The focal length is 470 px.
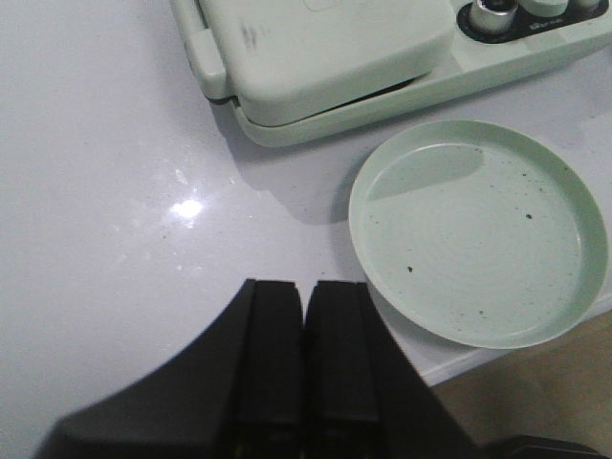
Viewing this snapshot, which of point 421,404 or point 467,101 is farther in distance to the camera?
point 467,101

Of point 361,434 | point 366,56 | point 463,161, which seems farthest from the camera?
point 463,161

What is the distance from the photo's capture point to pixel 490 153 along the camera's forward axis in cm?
39.7

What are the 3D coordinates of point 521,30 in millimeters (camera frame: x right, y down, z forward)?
(173, -145, 383)

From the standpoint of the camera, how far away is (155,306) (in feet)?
1.132

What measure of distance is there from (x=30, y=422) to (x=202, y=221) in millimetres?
175

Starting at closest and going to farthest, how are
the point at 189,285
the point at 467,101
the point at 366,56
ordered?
the point at 366,56
the point at 189,285
the point at 467,101

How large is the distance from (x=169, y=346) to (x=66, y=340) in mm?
73

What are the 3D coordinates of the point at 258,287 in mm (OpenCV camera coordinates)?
(-11, 18, 109)

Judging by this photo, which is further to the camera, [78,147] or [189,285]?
[78,147]

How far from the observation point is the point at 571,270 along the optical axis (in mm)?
347

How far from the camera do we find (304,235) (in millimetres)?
370

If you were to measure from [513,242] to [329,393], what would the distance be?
324 millimetres

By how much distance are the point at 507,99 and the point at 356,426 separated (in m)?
0.419

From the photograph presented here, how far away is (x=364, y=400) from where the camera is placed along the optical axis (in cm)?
7.3

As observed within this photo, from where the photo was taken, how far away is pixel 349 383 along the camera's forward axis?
0.250 feet

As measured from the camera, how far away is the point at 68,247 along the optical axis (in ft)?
1.201

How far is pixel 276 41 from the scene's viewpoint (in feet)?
1.074

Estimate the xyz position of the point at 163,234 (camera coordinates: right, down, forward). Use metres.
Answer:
(-0.112, 0.019, 0.371)

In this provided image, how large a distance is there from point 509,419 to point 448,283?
0.844 meters

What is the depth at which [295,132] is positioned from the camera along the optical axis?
1.160 ft

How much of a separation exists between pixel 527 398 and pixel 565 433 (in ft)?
0.315

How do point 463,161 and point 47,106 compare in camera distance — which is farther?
point 47,106
